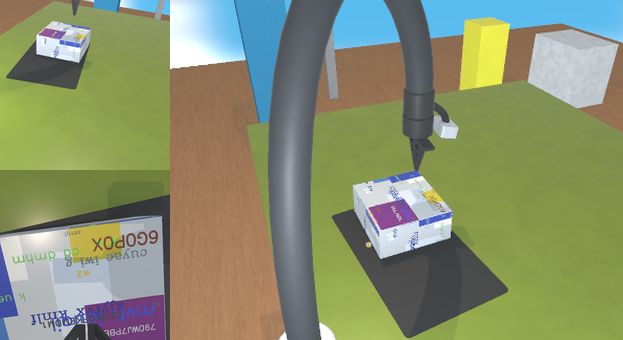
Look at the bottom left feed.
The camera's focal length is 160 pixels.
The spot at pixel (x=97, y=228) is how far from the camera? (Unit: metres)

0.135 metres.

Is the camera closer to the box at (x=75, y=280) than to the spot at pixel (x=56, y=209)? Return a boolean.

True

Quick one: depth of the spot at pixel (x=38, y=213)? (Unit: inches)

7.9 inches.

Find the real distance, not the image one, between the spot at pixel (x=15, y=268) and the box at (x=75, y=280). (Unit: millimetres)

53 millimetres.

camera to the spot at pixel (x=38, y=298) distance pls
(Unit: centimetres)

14.7 centimetres.

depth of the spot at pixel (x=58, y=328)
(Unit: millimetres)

154 millimetres.

